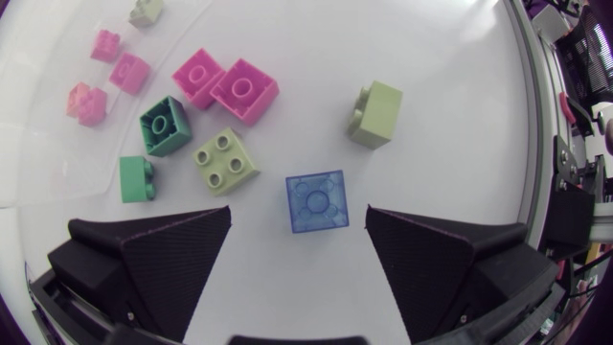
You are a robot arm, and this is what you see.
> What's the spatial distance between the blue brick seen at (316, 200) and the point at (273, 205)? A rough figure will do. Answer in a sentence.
I'd say 34 mm.
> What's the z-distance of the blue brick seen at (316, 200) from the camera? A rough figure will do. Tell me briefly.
Maybe 117 mm.
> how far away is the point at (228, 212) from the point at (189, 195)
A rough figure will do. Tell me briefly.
58 mm or so.
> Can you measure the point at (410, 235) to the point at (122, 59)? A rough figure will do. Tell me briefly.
Just about 247 mm.
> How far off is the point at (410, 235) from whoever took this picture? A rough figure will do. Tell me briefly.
65 mm.
